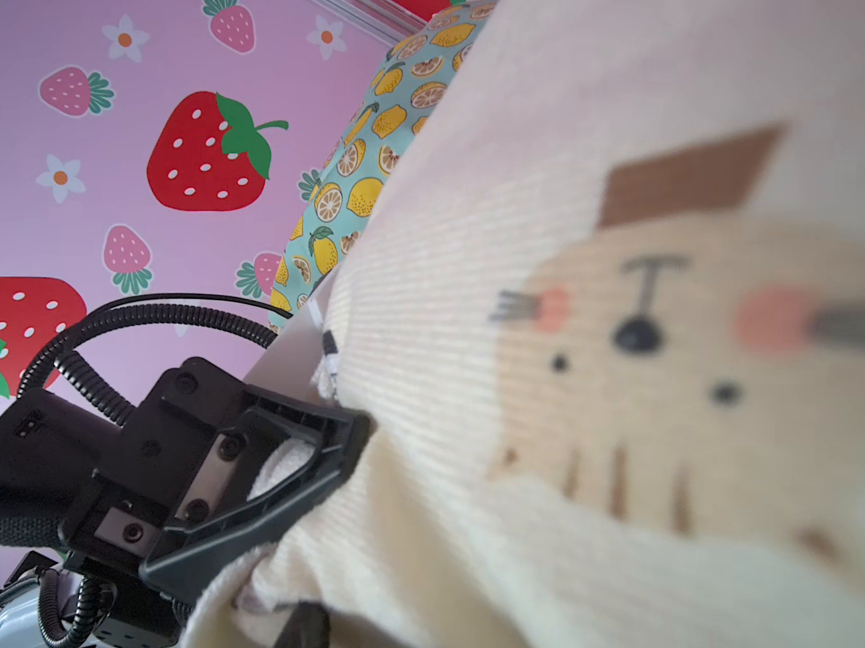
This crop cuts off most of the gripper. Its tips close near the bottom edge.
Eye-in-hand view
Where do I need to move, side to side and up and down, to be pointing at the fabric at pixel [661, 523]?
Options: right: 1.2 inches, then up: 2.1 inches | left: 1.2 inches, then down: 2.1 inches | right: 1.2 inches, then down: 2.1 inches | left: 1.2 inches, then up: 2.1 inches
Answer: right: 1.2 inches, then up: 2.1 inches
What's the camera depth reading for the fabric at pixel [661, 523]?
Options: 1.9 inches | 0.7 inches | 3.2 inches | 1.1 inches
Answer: 1.9 inches
